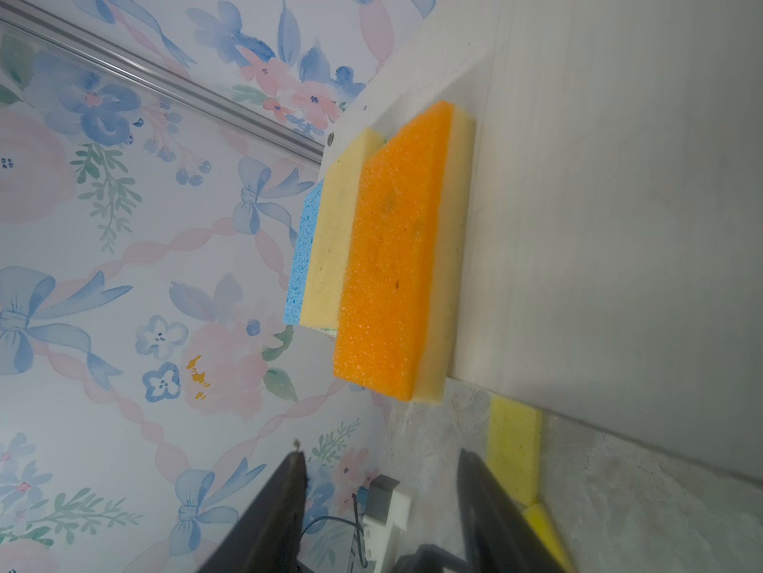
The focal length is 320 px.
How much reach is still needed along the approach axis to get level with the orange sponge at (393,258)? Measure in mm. 66 mm
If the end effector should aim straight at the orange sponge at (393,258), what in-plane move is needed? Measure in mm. right: 7 mm / up: 36 mm
